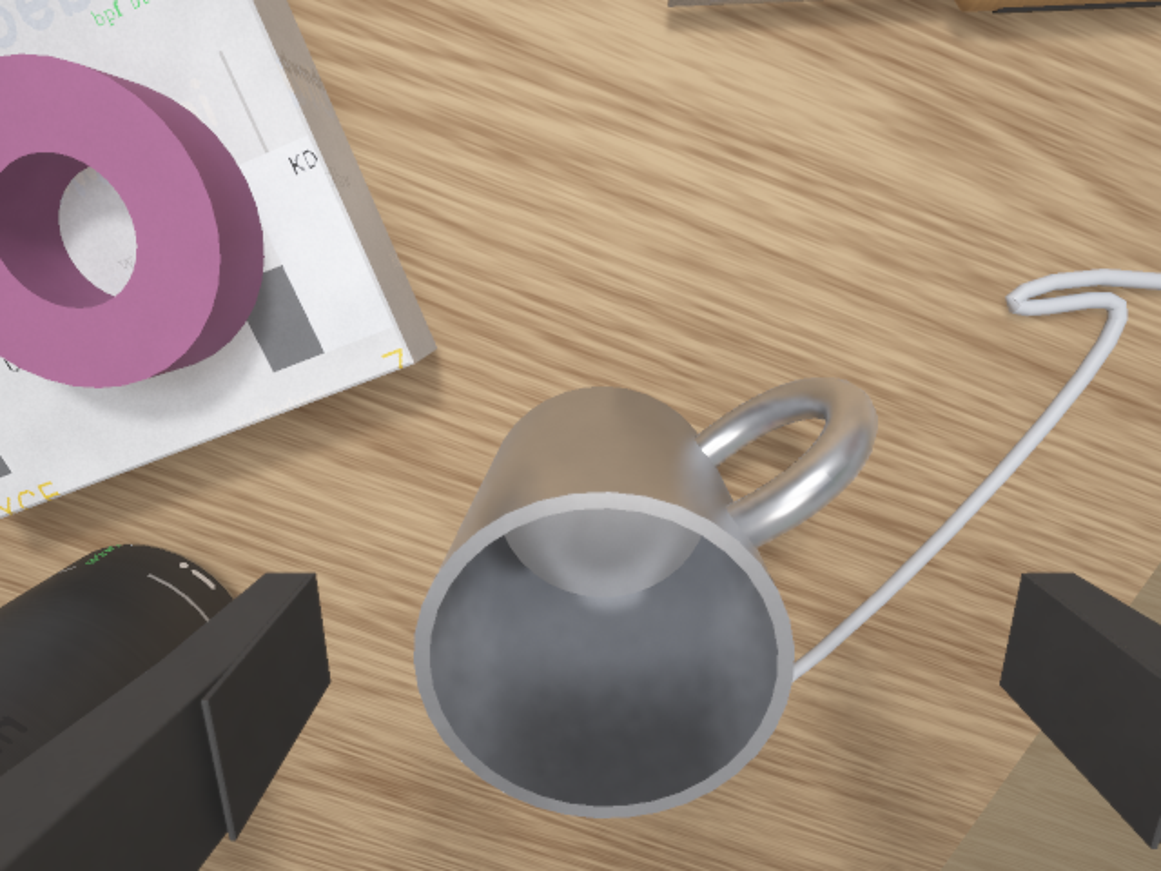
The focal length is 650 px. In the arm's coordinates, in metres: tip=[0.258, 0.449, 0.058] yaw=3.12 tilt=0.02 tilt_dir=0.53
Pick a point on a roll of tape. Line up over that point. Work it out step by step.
Roll of tape: pixel (167, 205)
Going straight down, the gripper lands at: (632, 433)
Gap right in the image: about -0.100 m
Gap up in the image: about 0.063 m
Image right, in the arm's axes = (cos(yaw), sin(yaw)) = (cos(3.12), sin(3.12)) = (-1.000, 0.022)
Image up, in the arm's axes = (-sin(yaw), cos(yaw)) = (-0.022, -1.000)
Move = gap right * image right + gap up * image up = -0.100 * (-1.000, 0.022) + 0.063 * (-0.022, -1.000) = (0.099, -0.065) m
Target = tip + move = (0.258, 0.449) + (0.099, -0.065) = (0.357, 0.384) m
Distance to move = sqrt(0.099^2 + (-0.065)^2) = 0.118 m
Lined up already (within 0.02 m)? 0.118 >= 0.02, so no
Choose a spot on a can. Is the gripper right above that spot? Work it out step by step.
Can: pixel (93, 637)
Going straight down, the gripper lands at: (632, 433)
Gap right in the image: about -0.139 m
Gap up in the image: about -0.042 m
Image right, in the arm's axes = (cos(yaw), sin(yaw)) = (cos(3.12), sin(3.12)) = (-1.000, 0.022)
Image up, in the arm's axes = (-sin(yaw), cos(yaw)) = (-0.022, -1.000)
Move = gap right * image right + gap up * image up = -0.139 * (-1.000, 0.022) + (-0.042) * (-0.022, -1.000) = (0.140, 0.039) m
Target = tip + move = (0.258, 0.449) + (0.140, 0.039) = (0.398, 0.488) m
Distance to move = sqrt(0.140^2 + 0.039^2) = 0.145 m
Lined up (within 0.02 m)? 0.145 >= 0.02, so no
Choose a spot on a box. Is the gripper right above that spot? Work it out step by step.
Box: pixel (309, 218)
Going straight down, the gripper lands at: (632, 433)
Gap right in the image: about -0.078 m
Gap up in the image: about 0.060 m
Image right, in the arm's axes = (cos(yaw), sin(yaw)) = (cos(3.12), sin(3.12)) = (-1.000, 0.022)
Image up, in the arm's axes = (-sin(yaw), cos(yaw)) = (-0.022, -1.000)
Move = gap right * image right + gap up * image up = -0.078 * (-1.000, 0.022) + 0.060 * (-0.022, -1.000) = (0.077, -0.062) m
Target = tip + move = (0.258, 0.449) + (0.077, -0.062) = (0.335, 0.387) m
Distance to move = sqrt(0.077^2 + (-0.062)^2) = 0.099 m
Lined up (within 0.02 m)? 0.099 >= 0.02, so no
